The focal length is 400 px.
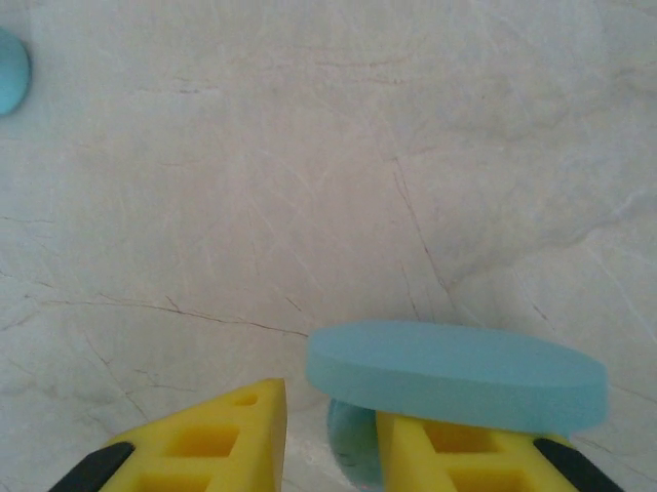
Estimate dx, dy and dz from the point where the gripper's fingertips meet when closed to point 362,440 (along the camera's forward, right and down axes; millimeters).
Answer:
(3, 8, 11)

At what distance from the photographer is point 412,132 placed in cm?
12.2

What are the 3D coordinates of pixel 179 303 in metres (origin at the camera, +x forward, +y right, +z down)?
(0.145, -0.052, 0.020)

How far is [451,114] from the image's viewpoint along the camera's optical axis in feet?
0.390

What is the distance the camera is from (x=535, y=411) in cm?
6.4

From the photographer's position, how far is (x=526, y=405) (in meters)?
0.064

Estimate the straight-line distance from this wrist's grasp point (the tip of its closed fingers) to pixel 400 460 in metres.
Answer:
0.029

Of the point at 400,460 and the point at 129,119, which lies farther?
the point at 129,119

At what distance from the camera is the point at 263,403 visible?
77 mm

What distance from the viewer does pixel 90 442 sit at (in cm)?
15.6

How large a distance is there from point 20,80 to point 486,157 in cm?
18.3

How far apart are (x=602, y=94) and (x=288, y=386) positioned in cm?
12.5

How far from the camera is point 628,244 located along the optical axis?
0.343 ft

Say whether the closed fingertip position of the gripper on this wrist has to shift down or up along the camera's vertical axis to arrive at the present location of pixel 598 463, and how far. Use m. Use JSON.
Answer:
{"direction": "down", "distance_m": 0.022}

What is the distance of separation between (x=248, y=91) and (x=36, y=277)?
11.9cm

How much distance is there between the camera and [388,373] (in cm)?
7.1

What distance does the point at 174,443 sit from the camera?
2.60 inches

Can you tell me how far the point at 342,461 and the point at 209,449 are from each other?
0.040m

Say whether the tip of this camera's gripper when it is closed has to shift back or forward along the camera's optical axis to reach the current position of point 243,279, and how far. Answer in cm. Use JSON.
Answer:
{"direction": "forward", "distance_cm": 4.5}

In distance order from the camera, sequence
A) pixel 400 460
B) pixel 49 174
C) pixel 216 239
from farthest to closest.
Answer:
1. pixel 49 174
2. pixel 216 239
3. pixel 400 460

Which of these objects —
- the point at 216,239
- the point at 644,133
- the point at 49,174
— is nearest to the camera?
the point at 644,133

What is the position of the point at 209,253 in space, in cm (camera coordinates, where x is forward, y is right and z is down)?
(14.2, -4.0, 0.2)

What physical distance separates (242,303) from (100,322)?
6.3 centimetres

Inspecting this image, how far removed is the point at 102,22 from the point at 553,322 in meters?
0.194

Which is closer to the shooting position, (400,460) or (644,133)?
(400,460)

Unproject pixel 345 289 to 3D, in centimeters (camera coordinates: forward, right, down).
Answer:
(12.7, 0.7, 1.3)

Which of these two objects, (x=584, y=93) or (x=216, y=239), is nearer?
(x=584, y=93)
